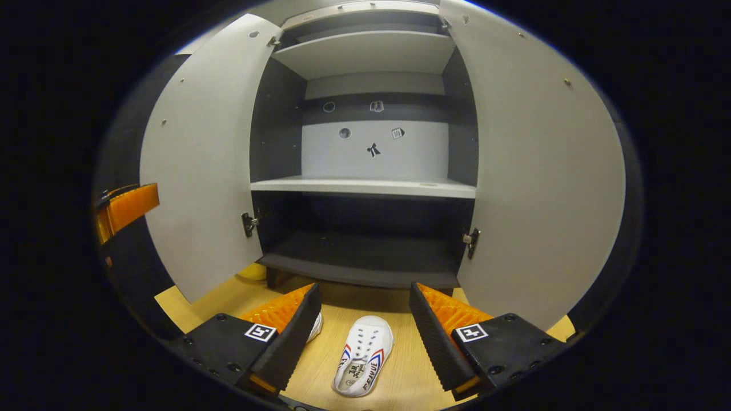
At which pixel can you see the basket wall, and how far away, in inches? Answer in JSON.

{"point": null, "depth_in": null}

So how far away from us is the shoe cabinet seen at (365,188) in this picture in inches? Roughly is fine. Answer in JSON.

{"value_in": 12}

